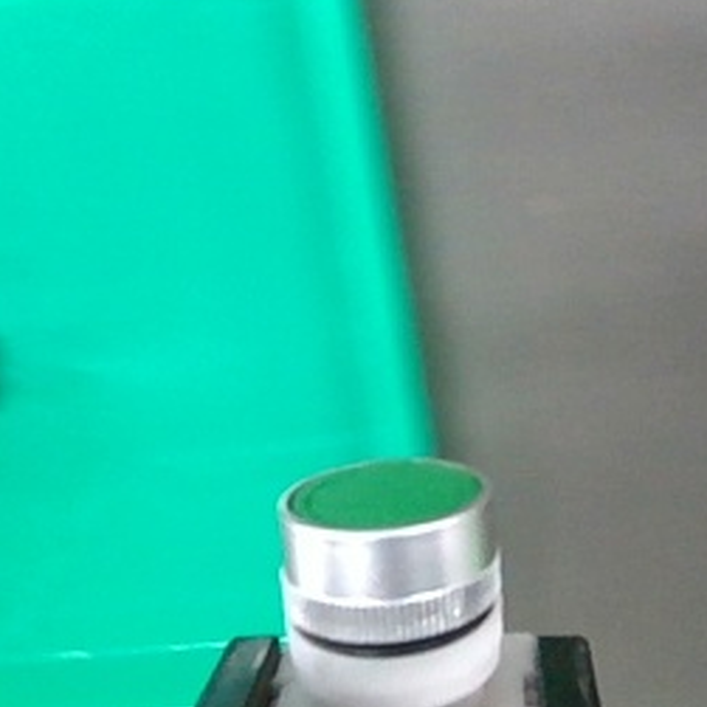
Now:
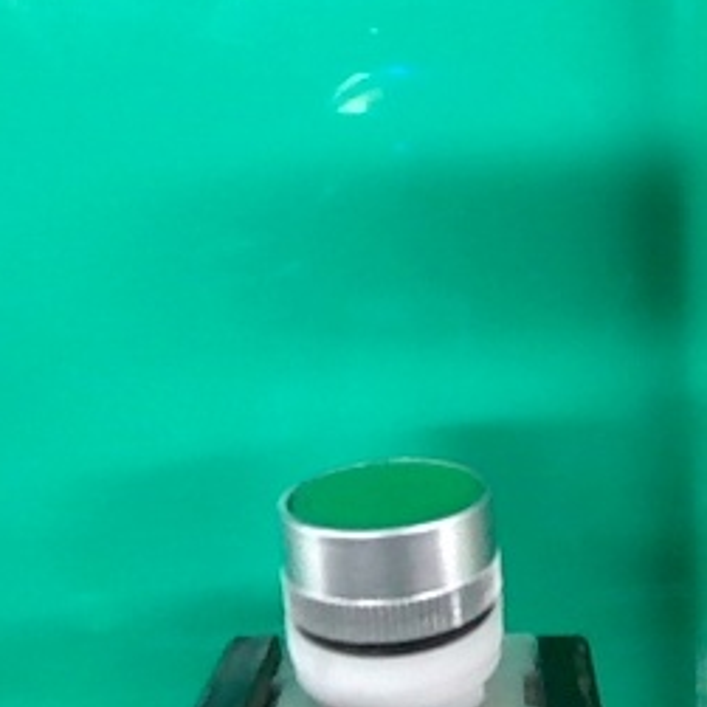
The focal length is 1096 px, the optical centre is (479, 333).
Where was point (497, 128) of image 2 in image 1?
[235, 145]
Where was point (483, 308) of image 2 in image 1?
[240, 223]
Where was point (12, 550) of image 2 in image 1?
[48, 331]
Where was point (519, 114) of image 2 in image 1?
[244, 138]
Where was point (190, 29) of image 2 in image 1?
[100, 107]
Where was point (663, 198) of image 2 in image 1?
[312, 173]
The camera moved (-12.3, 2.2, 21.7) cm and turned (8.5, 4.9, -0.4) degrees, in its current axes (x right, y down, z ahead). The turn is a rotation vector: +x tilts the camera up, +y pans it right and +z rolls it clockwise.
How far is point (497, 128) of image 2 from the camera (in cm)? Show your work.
Same point in image 1: (235, 145)
Lens distortion: small
With the camera's turn undone = (235, 145) rotated by (-8.5, -4.9, 0.4) degrees = (139, 305)
Parallax in x = 139 - 497 = -358 px
Pixels from centre = 139 - 479 = -340 px
Depth = (focal length * move right - pixels from centre * move ahead) / parallax = (1096 * (-12.3) - (-340) * 21.7) / (-358) = (-13480.8 - (-7378)) / (-358) = -6102.8 / (-358) = 17.0 cm
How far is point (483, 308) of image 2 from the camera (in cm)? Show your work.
Same point in image 1: (240, 223)
Lens distortion: small
With the camera's turn undone = (240, 223) rotated by (-8.5, -4.9, 0.4) degrees = (141, 383)
Parallax in x = 141 - 483 = -342 px
Pixels from centre = 141 - 479 = -338 px
Depth = (focal length * move right - pixels from centre * move ahead) / parallax = (1096 * (-12.3) - (-338) * 21.7) / (-342) = (-13480.8 - (-7334.6)) / (-342) = -6146.2 / (-342) = 18.0 cm
